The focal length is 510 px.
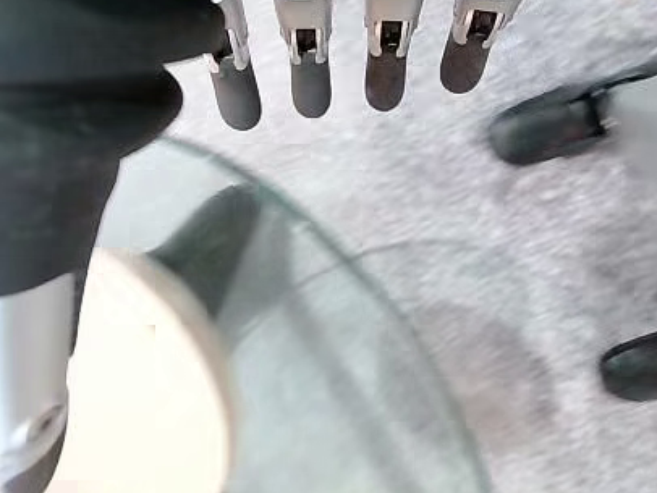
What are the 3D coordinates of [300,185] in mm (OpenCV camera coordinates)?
(-38, -83, 681)

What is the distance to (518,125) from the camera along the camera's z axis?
1.796ft

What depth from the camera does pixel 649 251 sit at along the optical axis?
571 mm

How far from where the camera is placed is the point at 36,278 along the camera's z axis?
0.205 feet

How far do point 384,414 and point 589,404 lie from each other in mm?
269

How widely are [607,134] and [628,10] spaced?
12.8 cm

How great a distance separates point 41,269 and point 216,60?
3.19 inches

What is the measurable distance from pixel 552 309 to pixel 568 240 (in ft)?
0.29

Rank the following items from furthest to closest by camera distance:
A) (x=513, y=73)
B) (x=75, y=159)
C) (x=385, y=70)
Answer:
1. (x=513, y=73)
2. (x=385, y=70)
3. (x=75, y=159)

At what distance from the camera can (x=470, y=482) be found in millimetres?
730

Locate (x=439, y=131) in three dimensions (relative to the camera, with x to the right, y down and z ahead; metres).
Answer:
(0.133, -0.138, 0.602)

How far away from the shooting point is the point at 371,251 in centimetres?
67.7

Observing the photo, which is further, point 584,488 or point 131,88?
point 584,488

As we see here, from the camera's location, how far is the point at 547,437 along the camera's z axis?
674 millimetres

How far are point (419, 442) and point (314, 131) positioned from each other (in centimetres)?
46.0

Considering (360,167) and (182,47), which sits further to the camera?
(360,167)

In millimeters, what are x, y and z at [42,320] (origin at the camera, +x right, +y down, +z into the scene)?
(-38, 10, 69)

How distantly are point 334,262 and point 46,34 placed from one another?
659 millimetres

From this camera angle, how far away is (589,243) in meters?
0.59

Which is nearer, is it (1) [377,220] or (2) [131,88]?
(2) [131,88]

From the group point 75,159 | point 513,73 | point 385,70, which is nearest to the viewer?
point 75,159

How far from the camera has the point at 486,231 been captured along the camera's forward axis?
0.62 meters

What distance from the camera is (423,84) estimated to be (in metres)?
0.59
